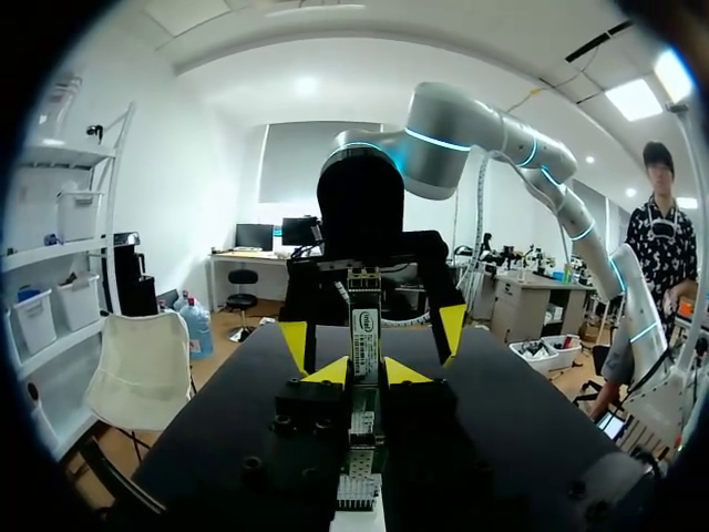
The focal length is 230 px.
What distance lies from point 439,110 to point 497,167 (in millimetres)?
3329

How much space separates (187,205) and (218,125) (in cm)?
111.6

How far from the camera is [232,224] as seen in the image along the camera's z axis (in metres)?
2.773

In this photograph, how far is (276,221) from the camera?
2950mm

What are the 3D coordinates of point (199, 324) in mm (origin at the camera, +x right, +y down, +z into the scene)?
(-1292, 414, 1454)

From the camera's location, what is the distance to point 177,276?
5.879 feet

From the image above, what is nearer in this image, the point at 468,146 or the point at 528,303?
the point at 468,146

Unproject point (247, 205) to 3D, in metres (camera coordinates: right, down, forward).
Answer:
(-1.661, -0.925, 2.902)

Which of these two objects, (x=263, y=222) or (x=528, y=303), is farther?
(x=263, y=222)

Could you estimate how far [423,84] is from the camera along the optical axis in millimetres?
228

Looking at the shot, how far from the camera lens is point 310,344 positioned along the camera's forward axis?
146mm

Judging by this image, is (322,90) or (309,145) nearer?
(322,90)

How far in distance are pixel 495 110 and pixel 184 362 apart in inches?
48.17

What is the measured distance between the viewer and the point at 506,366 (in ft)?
1.432

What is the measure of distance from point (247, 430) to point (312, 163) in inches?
122.58

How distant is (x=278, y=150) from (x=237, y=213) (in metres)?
1.063

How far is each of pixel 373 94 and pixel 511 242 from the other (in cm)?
263.6

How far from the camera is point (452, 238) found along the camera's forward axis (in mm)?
2946

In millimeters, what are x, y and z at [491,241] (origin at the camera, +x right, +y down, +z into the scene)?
(1721, -412, 2845)

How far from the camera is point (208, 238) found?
90.39 inches

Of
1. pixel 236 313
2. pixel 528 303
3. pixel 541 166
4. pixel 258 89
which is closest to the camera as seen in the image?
pixel 541 166

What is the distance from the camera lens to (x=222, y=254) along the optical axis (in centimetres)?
232.6

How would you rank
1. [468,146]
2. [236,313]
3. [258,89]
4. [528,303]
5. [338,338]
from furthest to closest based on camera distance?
[236,313]
[258,89]
[528,303]
[338,338]
[468,146]
